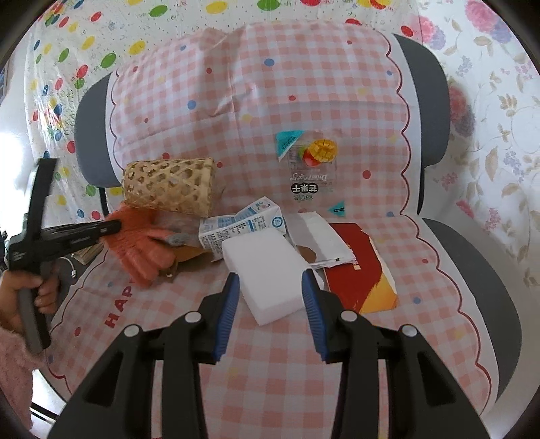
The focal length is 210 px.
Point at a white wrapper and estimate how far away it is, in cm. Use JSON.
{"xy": [320, 236], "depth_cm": 26.5}
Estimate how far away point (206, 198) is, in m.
0.244
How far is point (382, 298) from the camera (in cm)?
18.5
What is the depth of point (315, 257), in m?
0.232
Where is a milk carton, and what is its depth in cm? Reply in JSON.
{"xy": [243, 224], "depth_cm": 24.8}
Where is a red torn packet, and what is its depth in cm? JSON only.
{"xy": [357, 267], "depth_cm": 22.2}
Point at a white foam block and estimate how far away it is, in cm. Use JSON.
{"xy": [267, 269], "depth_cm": 19.5}
